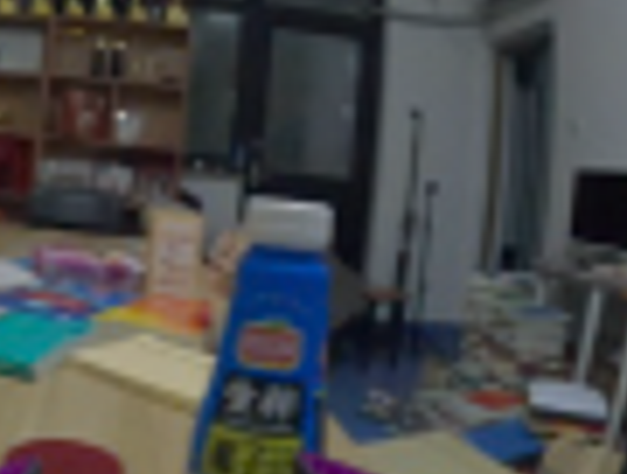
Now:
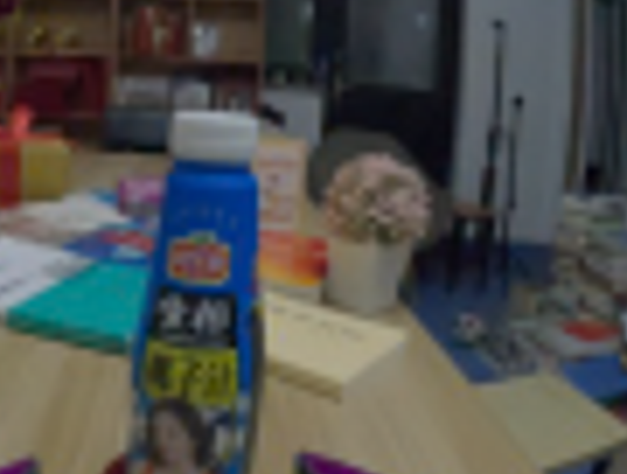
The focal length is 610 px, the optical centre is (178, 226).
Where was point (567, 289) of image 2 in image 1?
[476, 363]
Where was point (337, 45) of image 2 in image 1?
[256, 134]
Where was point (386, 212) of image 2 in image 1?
hidden
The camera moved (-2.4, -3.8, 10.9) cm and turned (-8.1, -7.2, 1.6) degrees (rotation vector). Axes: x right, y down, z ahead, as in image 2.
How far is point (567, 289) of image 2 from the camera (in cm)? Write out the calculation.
Match in image 1: (476, 363)
Lens distortion: too large to triangulate
Depth by eye ≈ 220.0 cm
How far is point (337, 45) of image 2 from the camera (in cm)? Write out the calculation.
Match in image 1: (256, 134)
Lens distortion: too large to triangulate
Depth by eye ≈ 354.8 cm
